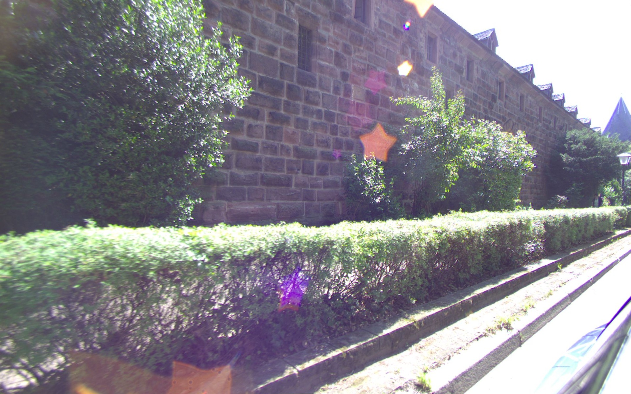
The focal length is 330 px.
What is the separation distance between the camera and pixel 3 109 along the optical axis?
395 centimetres

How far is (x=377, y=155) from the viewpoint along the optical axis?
1072 centimetres

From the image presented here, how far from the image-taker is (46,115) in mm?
4504

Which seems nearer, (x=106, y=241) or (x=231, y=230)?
(x=106, y=241)

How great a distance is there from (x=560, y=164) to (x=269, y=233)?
2762 centimetres

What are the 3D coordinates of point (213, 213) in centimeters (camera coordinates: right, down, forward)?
(-228, 45, 763)

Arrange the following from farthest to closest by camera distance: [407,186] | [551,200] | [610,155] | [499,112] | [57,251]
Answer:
[551,200] → [610,155] → [499,112] → [407,186] → [57,251]

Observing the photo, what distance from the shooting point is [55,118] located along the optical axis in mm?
4793

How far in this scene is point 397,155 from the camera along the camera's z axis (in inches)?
443

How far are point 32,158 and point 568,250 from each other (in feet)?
31.7

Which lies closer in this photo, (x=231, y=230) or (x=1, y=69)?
(x=1, y=69)

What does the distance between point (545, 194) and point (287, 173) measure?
25004mm

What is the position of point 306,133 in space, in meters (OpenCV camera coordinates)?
(-0.15, -1.65, 9.42)

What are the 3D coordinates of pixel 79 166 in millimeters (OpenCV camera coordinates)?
(-3179, -351, 4478)

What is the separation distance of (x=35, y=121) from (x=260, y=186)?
4.77m

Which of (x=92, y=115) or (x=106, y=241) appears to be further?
(x=106, y=241)

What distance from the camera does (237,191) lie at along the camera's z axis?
8039mm

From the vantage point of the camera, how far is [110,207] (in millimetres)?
4983

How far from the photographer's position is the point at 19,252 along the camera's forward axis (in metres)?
5.39

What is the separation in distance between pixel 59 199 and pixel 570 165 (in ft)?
97.4

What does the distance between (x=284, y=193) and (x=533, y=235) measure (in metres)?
5.73

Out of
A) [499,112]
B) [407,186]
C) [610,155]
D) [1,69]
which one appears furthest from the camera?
[610,155]

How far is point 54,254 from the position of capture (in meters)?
5.74
